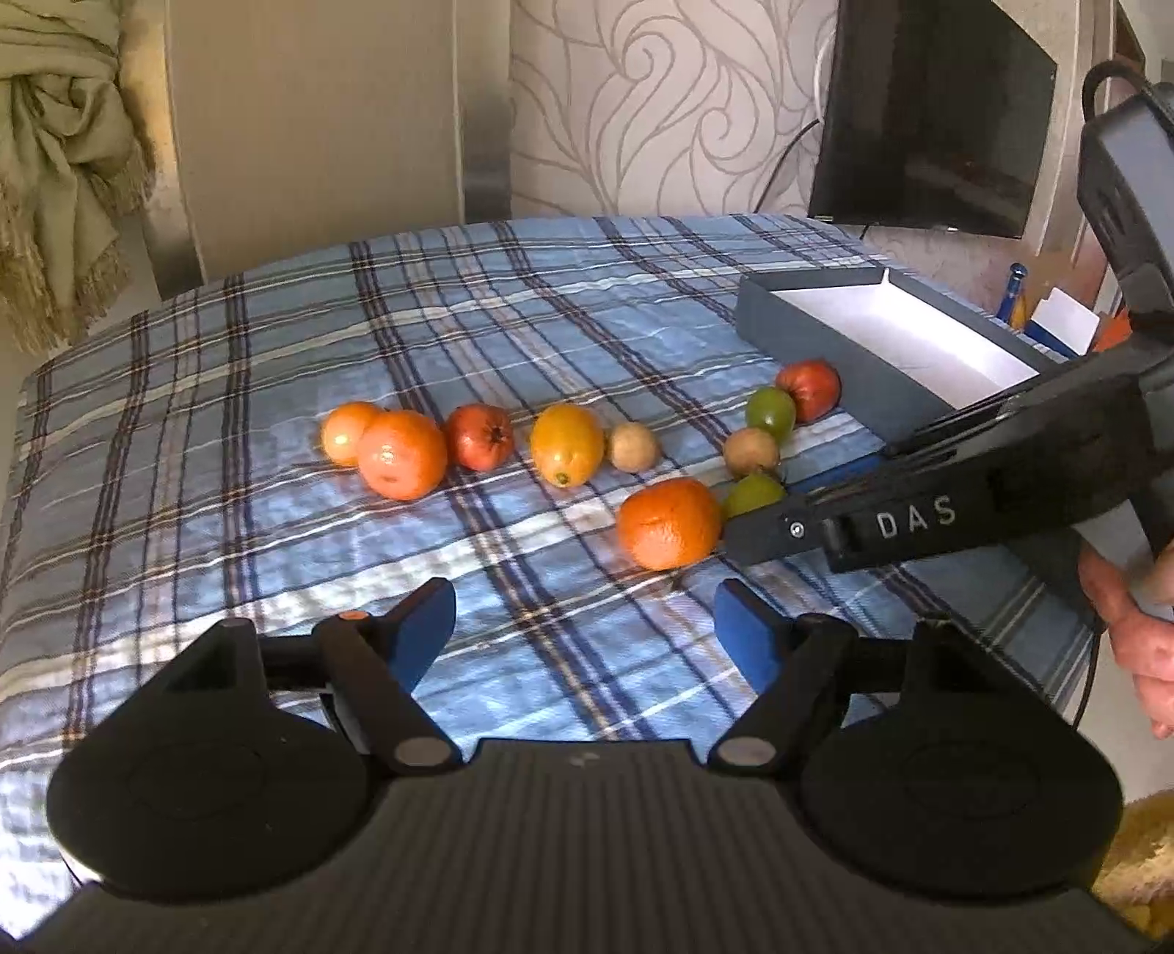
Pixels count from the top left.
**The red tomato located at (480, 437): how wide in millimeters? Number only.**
29

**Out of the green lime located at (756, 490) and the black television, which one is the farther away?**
black television

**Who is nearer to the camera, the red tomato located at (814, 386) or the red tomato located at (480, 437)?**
red tomato located at (480, 437)

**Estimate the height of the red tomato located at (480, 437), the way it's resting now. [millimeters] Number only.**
26

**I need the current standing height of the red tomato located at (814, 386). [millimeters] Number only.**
28

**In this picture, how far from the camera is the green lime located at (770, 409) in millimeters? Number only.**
260

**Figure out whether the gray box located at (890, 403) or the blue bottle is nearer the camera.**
gray box

